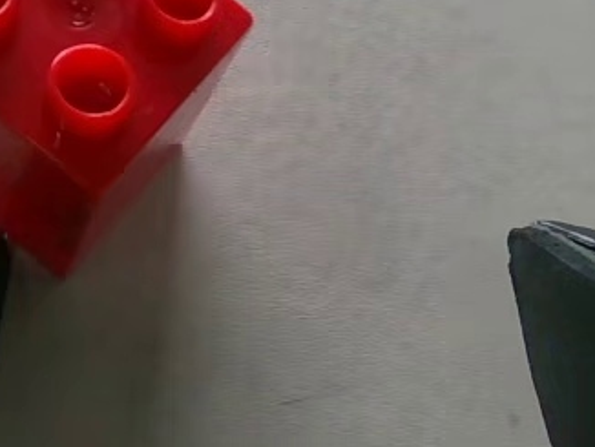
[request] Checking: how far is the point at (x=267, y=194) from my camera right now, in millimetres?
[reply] 121
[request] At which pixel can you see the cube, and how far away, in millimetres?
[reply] (x=57, y=55), 76mm
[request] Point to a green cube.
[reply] no green cube in this image
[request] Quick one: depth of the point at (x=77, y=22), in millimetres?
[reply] 78
